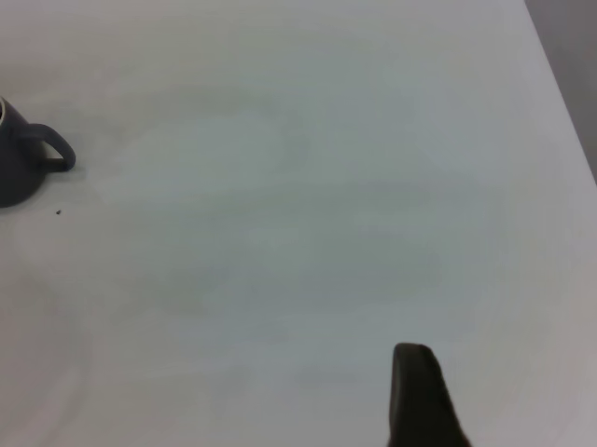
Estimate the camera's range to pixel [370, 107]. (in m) 0.61 m
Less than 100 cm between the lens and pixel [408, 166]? yes
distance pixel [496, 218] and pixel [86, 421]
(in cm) 40 cm
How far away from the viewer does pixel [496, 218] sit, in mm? 540 mm
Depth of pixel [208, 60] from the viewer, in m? 0.64 m
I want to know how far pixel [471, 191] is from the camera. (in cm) 55 cm
